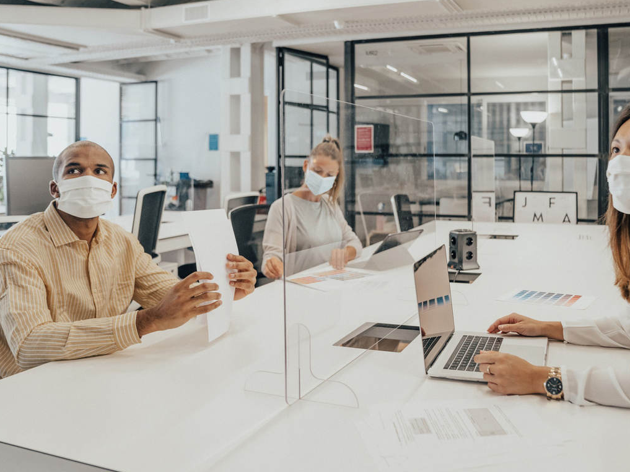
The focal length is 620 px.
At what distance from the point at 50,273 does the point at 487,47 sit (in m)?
6.04

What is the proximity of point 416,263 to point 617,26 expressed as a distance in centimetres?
590

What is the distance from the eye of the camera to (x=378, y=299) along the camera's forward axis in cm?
162

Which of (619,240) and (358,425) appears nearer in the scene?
(358,425)

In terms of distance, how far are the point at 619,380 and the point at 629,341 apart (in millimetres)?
432

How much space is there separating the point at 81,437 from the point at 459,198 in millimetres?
5991

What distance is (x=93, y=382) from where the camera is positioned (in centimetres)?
130

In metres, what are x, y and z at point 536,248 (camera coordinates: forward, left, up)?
(3.41, -1.22, -0.07)

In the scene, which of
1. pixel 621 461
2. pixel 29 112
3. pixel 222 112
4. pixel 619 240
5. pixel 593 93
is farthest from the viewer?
pixel 29 112

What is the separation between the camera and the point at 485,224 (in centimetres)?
429

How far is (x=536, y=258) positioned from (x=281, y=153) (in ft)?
7.43

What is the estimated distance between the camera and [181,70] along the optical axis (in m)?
9.82

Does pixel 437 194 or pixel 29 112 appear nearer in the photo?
pixel 437 194

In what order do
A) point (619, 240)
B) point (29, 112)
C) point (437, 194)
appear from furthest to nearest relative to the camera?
point (29, 112) > point (437, 194) > point (619, 240)

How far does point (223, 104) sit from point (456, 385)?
22.6 ft

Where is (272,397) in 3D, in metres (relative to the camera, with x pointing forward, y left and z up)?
(1.22, 0.08, -0.32)

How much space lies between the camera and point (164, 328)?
1.49 meters

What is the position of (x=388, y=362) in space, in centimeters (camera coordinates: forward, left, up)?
(147, -17, -30)

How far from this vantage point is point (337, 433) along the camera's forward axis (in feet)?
3.47

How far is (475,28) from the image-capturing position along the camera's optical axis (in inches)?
256

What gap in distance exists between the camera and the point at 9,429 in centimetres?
107

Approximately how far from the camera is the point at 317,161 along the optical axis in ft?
4.29

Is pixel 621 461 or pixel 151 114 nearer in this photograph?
pixel 621 461
